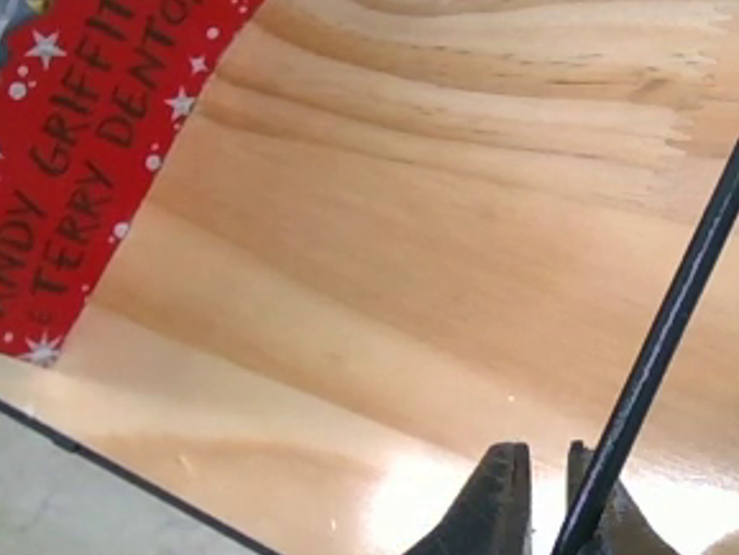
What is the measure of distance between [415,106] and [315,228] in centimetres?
3.9

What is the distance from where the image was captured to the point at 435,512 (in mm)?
209

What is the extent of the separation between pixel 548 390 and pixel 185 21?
0.157 metres

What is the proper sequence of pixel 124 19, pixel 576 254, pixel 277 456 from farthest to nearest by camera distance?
pixel 124 19 > pixel 277 456 > pixel 576 254

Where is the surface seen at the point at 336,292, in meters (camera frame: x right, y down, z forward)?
(-0.007, 0.004, 0.248)

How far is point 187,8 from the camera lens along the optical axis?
11.59 inches

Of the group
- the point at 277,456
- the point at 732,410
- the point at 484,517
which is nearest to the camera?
the point at 484,517

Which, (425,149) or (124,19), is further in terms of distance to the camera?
(124,19)

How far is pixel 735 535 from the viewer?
0.168 meters

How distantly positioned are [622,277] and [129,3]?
15.7 cm

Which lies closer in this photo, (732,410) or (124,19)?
(732,410)

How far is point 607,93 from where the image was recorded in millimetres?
220

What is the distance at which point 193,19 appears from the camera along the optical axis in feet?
0.973

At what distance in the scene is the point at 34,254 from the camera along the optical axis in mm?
293

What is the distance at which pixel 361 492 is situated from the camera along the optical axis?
8.77 inches

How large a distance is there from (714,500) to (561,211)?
0.239 feet

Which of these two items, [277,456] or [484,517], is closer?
[484,517]

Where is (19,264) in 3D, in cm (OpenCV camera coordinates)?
(-9.2, -0.3, 29.1)

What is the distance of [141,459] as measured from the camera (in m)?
0.270

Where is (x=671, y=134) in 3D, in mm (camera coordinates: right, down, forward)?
(63, -30, 206)

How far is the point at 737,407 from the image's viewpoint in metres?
0.176

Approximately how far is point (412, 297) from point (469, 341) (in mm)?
20

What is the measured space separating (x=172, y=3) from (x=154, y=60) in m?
0.016
